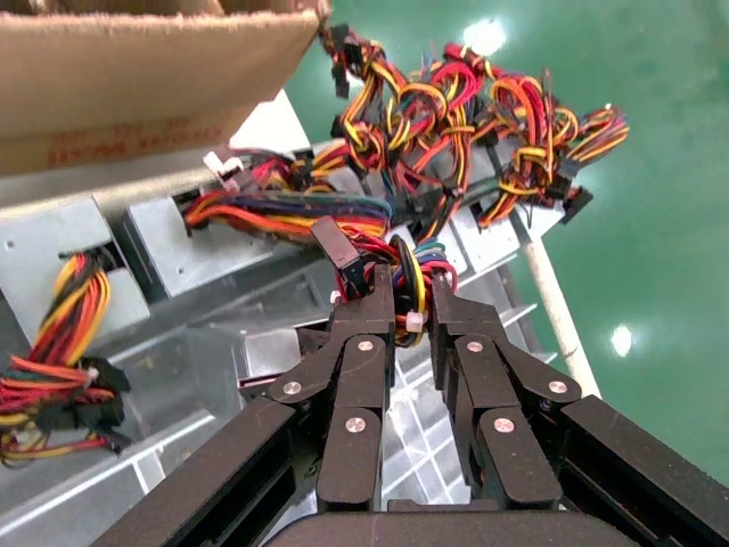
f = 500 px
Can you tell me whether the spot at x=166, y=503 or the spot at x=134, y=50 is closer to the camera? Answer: The spot at x=166, y=503
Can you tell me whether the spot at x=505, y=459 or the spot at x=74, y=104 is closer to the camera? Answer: The spot at x=505, y=459
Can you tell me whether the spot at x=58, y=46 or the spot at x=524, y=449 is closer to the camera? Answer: The spot at x=524, y=449
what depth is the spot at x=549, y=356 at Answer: Roughly 26.8 inches
